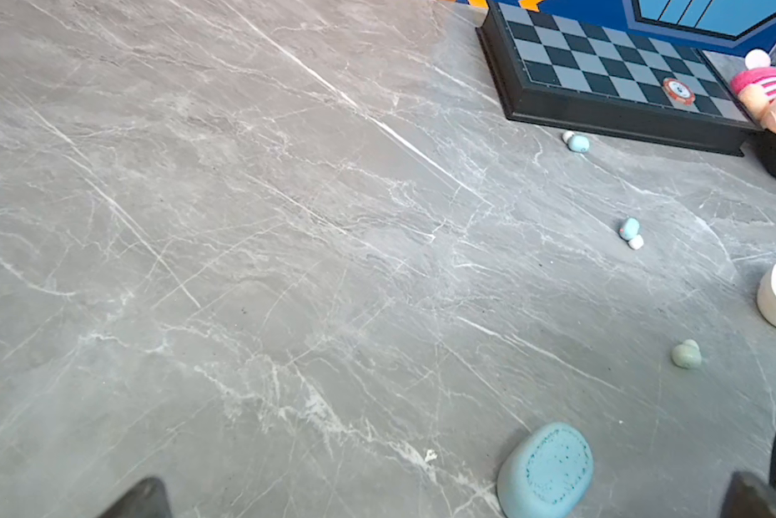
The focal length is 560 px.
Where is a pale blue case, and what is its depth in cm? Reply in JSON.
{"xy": [544, 474], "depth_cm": 30.2}
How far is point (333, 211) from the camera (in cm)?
41.3
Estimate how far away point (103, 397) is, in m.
0.286
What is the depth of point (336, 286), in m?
0.373
